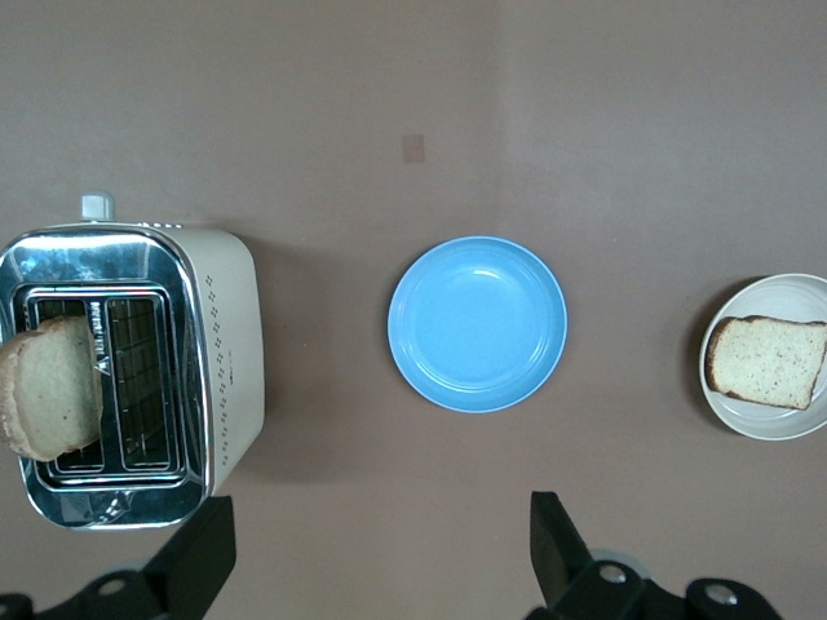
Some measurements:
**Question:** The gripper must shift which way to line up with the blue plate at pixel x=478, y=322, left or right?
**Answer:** right

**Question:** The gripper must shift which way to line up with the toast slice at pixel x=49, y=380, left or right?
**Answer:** left

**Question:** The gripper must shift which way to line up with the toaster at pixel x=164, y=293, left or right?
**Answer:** left

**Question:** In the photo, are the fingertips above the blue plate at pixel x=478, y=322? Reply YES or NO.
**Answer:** NO

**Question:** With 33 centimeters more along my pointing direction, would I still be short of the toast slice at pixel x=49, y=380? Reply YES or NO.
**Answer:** NO

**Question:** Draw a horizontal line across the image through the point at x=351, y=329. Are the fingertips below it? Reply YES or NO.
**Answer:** YES

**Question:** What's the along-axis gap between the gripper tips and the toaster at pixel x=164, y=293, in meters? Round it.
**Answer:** 0.22 meters

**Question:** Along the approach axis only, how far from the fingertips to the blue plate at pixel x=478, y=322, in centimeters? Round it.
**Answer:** 41 centimeters

